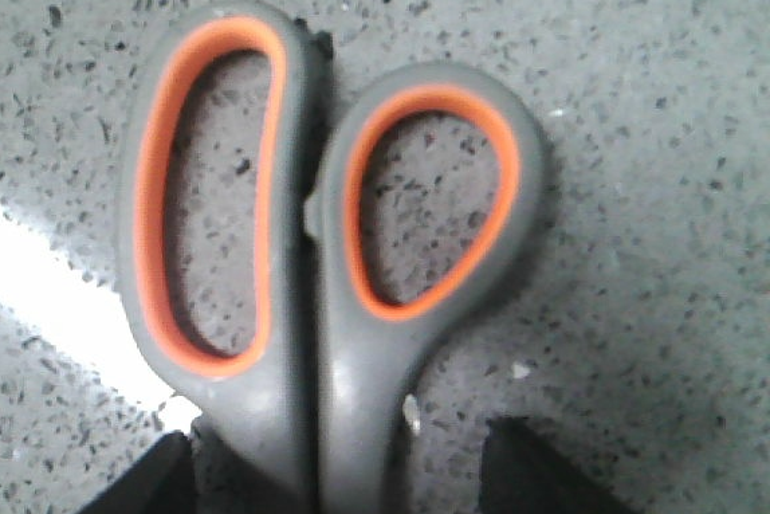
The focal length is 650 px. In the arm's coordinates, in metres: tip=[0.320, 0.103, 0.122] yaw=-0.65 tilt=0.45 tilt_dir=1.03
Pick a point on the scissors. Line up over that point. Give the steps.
Scissors: at (309, 426)
Where the gripper would land: (350, 474)
Gap right in the picture ~ -0.007 m
Gap up in the picture ~ 0.008 m
Picture right, in the arm's axes = (cos(yaw), sin(yaw)) = (cos(-0.65), sin(-0.65)) = (0.796, -0.605)
Picture up, in the arm's axes = (-sin(yaw), cos(yaw)) = (0.605, 0.796)
Move = gap right * picture right + gap up * picture up = -0.007 * (0.796, -0.605) + 0.008 * (0.605, 0.796) = (-0.001, 0.011) m
New position = tip + move = (0.320, 0.103) + (-0.001, 0.011) = (0.319, 0.114) m
Length of the move = sqrt((-0.001)**2 + 0.011**2) = 0.011 m
Lined up already (within 0.02 m)? 0.011 < 0.02, so yes
